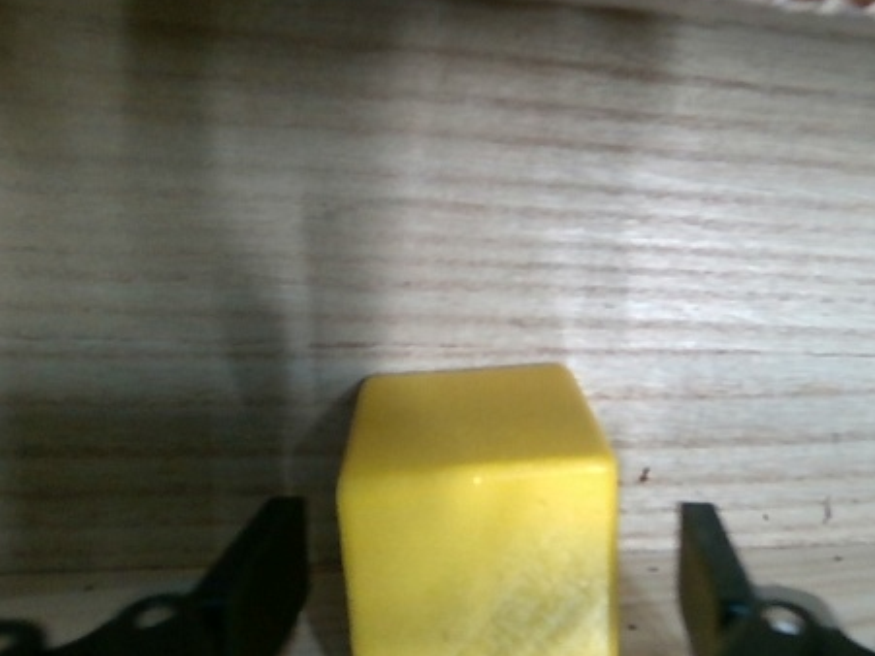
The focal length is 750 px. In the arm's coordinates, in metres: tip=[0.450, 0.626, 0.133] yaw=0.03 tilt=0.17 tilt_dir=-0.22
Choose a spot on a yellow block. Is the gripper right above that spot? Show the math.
Yellow block: pixel (484, 538)
Where the gripper would land: (498, 530)
Error right in the picture ≈ -0.006 m
Error up in the picture ≈ 0.015 m
Picture right, in the arm's axes = (cos(yaw), sin(yaw)) = (cos(0.03), sin(0.03)) = (1.000, 0.030)
Picture up, in the arm's axes = (-sin(yaw), cos(yaw)) = (-0.030, 1.000)
Move = error right × picture right + error up × picture up = -0.006 × (1.000, 0.030) + 0.015 × (-0.030, 1.000) = (-0.006, 0.015) m
Goal = tip + move = (0.450, 0.626) + (-0.006, 0.015) = (0.444, 0.641) m
Distance to move = √((-0.006)² + 0.015²) = 0.016 m
Lined up (within 0.02 m)? 0.016 < 0.02, so yes
